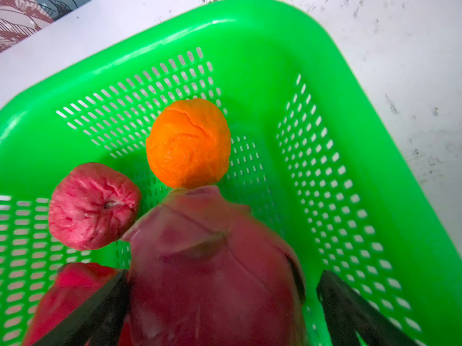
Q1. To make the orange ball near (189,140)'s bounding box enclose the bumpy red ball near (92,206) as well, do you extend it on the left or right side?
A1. left

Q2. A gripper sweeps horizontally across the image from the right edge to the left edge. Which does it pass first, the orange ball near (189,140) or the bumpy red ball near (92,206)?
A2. the orange ball

